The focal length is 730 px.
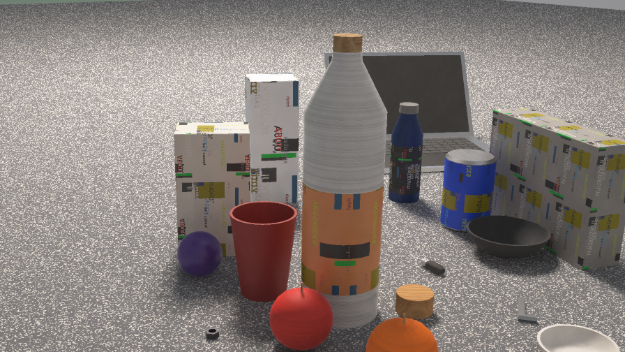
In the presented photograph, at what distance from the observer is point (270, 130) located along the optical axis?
1.134 meters

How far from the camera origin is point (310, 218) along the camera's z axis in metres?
0.771

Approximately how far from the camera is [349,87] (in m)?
0.728

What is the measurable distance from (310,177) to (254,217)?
0.147 m

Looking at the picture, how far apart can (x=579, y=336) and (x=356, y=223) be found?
0.262 m

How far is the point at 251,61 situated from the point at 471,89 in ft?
2.770

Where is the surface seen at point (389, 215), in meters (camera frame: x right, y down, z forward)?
(0.120, 0.061, 1.131)

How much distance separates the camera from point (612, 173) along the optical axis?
3.006ft

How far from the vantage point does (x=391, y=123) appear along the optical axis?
1.548m

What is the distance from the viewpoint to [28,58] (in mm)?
2595

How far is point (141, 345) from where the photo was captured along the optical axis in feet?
2.465

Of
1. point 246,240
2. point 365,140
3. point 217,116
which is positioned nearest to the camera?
point 365,140

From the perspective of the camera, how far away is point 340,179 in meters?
0.741

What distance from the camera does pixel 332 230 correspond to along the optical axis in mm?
759

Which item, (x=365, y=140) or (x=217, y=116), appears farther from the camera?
(x=217, y=116)

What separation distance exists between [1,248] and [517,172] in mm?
729

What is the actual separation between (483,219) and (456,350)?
1.068ft

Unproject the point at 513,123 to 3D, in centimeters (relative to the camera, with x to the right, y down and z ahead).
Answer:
(29.1, -7.7, 105.5)

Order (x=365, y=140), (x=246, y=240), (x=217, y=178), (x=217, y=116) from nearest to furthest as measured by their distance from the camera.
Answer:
(x=365, y=140), (x=246, y=240), (x=217, y=178), (x=217, y=116)

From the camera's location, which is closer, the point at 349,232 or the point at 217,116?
the point at 349,232

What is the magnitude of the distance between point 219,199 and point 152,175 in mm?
399

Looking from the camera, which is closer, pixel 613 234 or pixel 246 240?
pixel 246 240

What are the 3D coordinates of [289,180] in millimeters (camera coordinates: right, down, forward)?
(-38, 7, 1166)
